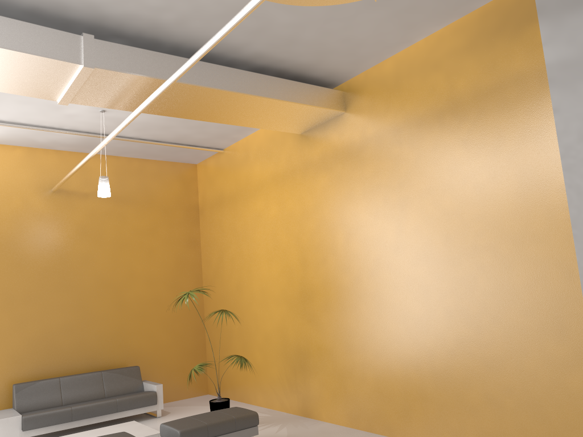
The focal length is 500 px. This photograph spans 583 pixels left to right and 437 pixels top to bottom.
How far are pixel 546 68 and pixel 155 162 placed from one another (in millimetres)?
7103

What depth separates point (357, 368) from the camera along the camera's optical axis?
6424 mm

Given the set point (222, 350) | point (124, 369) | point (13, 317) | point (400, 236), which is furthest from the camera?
point (222, 350)

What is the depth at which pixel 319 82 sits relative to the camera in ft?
22.0

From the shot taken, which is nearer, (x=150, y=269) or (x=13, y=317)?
(x=13, y=317)

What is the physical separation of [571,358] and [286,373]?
14.0 ft

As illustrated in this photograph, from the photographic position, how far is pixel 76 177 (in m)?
8.77

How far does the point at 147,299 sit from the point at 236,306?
169 cm

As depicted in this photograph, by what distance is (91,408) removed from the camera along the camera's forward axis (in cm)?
730

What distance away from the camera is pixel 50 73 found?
4.83 m

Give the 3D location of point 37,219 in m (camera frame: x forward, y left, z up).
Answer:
(8.29, 4.17, -0.01)

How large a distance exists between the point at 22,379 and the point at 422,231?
21.1 feet

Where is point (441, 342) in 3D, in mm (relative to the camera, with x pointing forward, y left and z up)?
(5421, -1611, -1329)

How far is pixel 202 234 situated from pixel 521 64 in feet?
22.0

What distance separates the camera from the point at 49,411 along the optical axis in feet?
23.0

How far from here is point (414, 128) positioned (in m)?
5.79

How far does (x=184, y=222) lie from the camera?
9.85 m

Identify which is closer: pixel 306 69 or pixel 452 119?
pixel 452 119

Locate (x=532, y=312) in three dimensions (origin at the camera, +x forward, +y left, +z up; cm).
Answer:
(464, -221, -86)

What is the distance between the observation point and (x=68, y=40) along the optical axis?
15.3ft

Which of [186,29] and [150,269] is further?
[150,269]

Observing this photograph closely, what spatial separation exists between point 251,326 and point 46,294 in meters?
3.37

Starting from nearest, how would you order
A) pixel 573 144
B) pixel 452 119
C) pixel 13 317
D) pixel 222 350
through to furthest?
pixel 573 144, pixel 452 119, pixel 13 317, pixel 222 350
